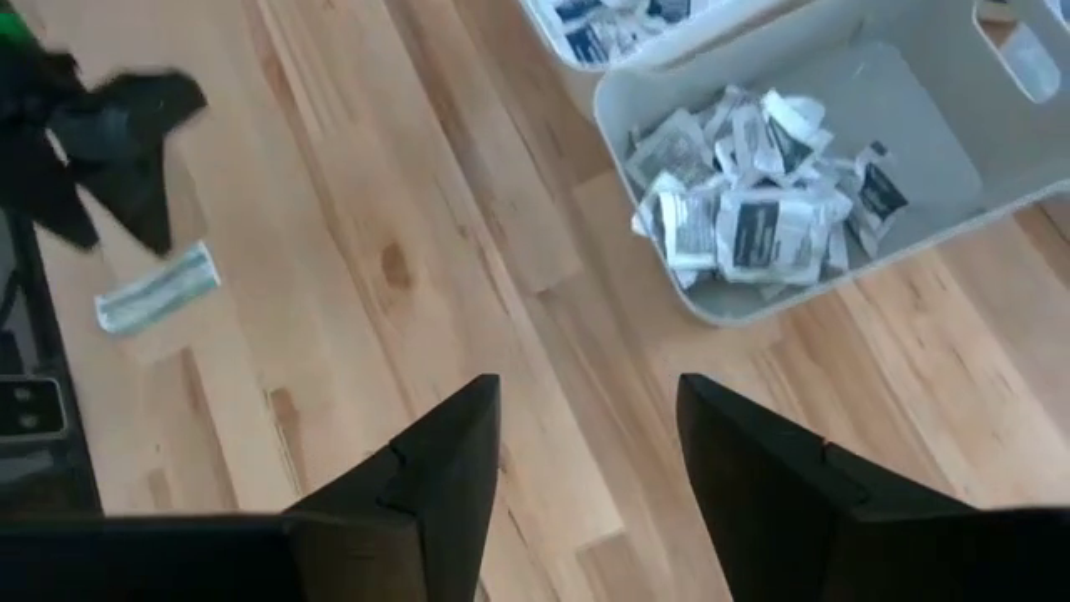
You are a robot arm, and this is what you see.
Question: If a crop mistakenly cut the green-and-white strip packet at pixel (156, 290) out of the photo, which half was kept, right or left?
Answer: right

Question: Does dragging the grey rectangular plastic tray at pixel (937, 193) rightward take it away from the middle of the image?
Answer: yes

